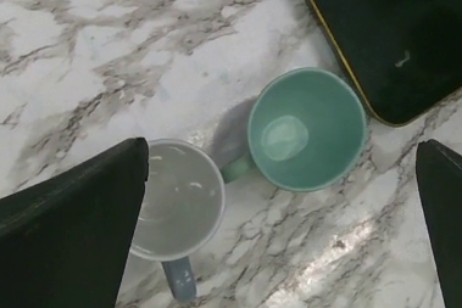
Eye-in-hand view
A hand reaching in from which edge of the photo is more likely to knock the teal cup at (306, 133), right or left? right
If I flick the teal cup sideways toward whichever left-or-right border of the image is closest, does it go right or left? right
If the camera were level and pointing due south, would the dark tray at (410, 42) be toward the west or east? west
